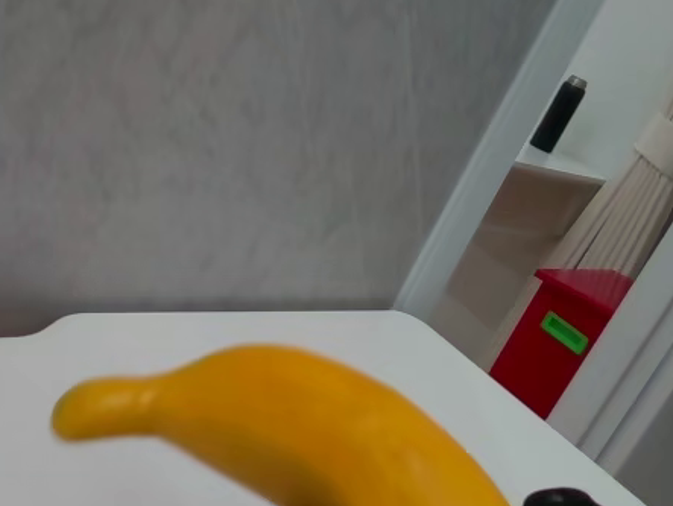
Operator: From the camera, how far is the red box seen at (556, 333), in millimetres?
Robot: Roughly 2264 millimetres.
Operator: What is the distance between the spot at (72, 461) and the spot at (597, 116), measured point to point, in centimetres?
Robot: I'd say 241 centimetres.
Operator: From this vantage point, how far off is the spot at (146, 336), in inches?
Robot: It's about 22 inches away.
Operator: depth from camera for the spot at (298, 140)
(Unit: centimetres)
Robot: I'd estimate 61 centimetres.
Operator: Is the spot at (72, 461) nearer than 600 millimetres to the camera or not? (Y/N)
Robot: Y.
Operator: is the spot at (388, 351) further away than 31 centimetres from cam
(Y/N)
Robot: Y.
